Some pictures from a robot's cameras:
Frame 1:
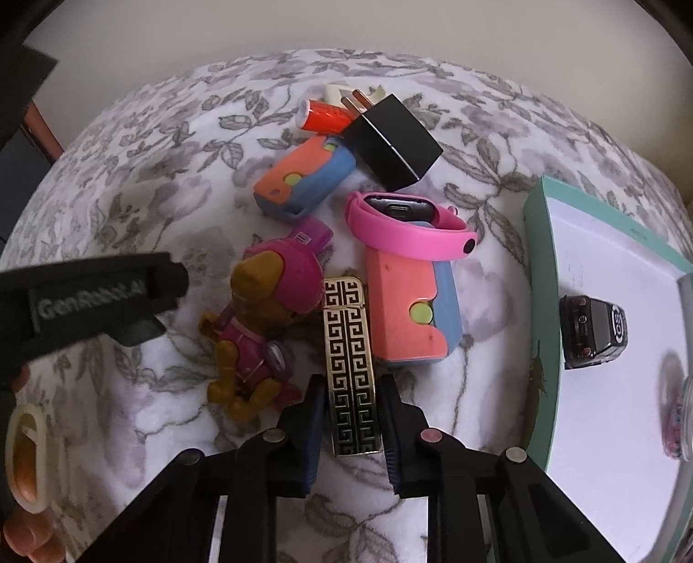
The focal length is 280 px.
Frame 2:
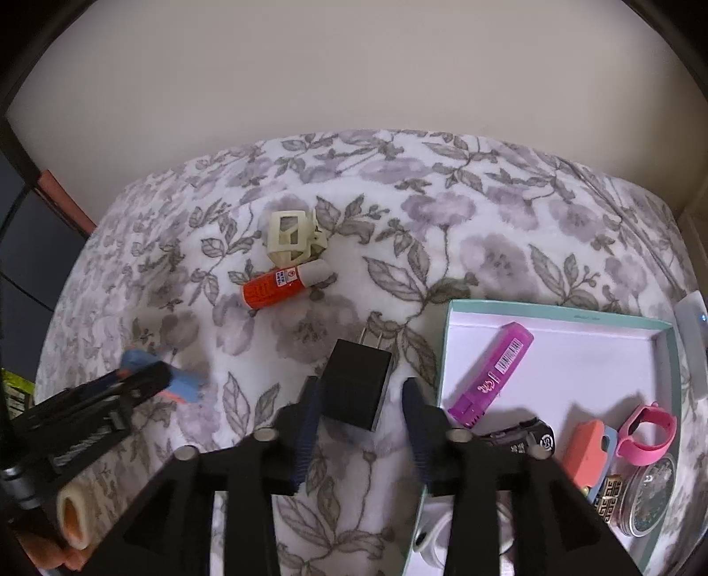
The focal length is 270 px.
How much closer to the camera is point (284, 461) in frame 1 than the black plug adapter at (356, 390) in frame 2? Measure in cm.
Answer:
8.9 cm
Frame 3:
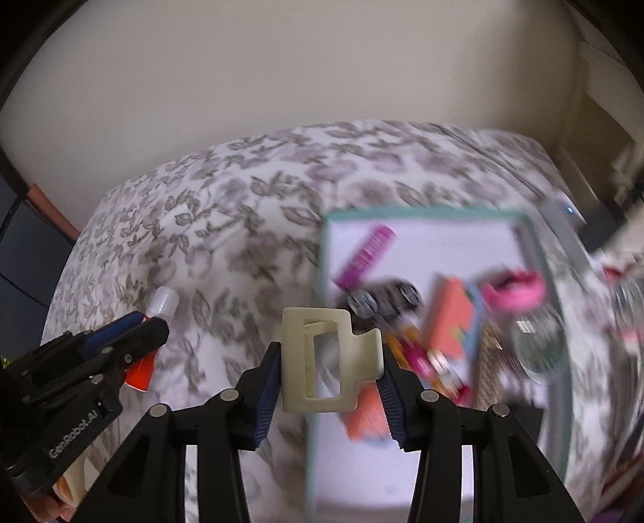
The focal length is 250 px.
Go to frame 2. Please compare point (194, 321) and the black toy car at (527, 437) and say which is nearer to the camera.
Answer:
The black toy car at (527, 437)
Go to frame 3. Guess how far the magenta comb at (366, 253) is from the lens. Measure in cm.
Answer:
23.7 cm
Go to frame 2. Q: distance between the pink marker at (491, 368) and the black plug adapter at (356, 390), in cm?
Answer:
8.8 cm
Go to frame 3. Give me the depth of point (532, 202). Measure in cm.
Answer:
23.6 cm
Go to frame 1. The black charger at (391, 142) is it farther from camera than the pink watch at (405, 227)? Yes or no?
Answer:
Yes
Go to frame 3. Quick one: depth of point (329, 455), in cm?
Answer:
17.0 cm
